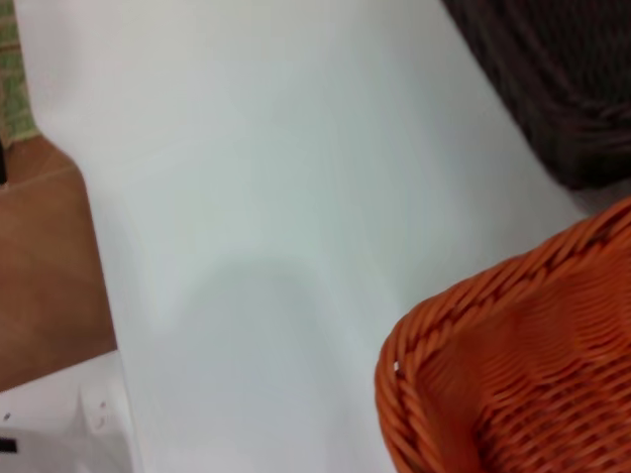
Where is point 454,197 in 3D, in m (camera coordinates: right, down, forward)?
(0.079, -0.022, 0.348)

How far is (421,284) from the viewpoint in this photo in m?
0.336

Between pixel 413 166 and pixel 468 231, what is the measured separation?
2.00 inches

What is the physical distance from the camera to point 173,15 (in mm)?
426

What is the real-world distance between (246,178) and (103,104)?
116 mm

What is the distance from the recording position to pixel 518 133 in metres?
0.352

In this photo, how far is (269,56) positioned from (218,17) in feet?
0.162

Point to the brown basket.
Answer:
(558, 87)

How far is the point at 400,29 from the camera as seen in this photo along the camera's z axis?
1.273ft

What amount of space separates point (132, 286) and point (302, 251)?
0.102 meters

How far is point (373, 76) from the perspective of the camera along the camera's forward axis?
38.3cm

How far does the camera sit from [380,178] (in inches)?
14.18

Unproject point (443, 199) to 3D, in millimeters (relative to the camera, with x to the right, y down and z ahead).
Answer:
(73, -21, 349)

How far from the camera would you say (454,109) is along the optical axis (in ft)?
1.197

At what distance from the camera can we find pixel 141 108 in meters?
0.404
